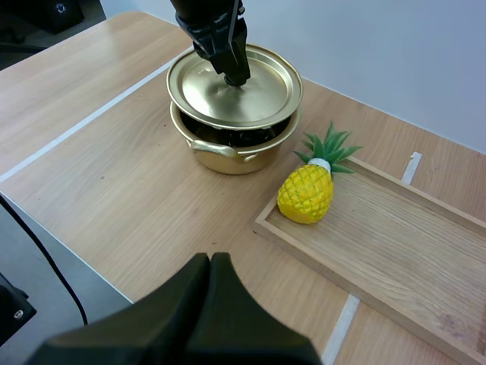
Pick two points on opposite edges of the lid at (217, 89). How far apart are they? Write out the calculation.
Real size ≈ 16.8 cm
Endpoints: (170, 95), (301, 81)
Size in pixels = √((301 − 170)² + (95 − 81)²) = 132 px
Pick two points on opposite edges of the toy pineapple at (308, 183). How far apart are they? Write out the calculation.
Real size ≈ 12.3 cm
Endpoints: (287, 216), (343, 131)
Size in pixels = √((343 − 287)² + (216 − 131)²) = 102 px
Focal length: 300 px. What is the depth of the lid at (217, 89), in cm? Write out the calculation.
Depth = focal length × real size ÷ size in pixels = 300 × 16.8 ÷ 132 = 38.2 cm
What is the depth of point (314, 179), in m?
0.32
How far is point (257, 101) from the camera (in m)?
0.36
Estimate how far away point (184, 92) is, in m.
0.35
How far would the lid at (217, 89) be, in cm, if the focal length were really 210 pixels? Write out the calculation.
Depth = focal length × real size ÷ size in pixels = 210 × 16.8 ÷ 132 = 26.7 cm
